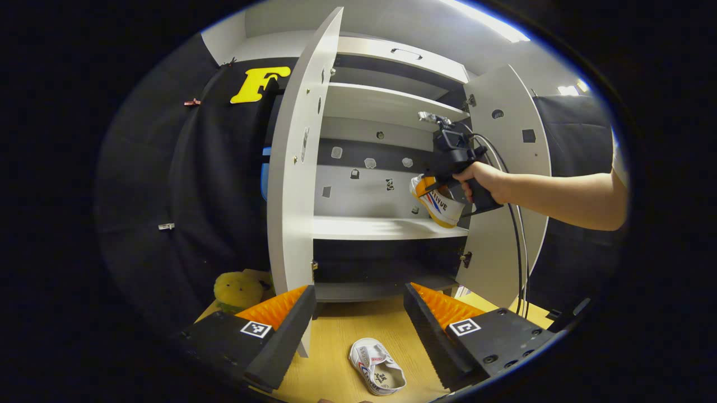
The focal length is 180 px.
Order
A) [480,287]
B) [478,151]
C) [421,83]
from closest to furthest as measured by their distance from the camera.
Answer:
[478,151]
[480,287]
[421,83]

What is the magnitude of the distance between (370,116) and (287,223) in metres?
0.638

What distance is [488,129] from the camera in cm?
38.1

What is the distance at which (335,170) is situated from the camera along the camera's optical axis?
67.3 cm

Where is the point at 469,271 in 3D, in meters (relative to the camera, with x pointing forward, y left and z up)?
(0.437, -0.346, -0.240)

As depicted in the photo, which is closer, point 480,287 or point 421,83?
point 480,287

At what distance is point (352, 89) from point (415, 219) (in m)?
0.595

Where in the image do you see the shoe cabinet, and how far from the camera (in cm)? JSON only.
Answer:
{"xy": [386, 95], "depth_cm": 45.1}

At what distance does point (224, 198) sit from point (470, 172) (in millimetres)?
894

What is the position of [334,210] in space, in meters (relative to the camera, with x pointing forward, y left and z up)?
(0.688, 0.089, -0.032)

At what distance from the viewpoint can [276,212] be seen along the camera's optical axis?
13.8cm

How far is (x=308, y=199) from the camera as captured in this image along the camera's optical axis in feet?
1.004

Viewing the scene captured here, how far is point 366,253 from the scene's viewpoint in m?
0.696

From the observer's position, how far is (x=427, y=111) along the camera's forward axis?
514 millimetres

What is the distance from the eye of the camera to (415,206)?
737mm

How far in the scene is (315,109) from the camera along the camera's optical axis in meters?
0.247

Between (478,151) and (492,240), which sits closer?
(478,151)

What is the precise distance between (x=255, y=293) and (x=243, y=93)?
1018mm

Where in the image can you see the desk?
[336,347]
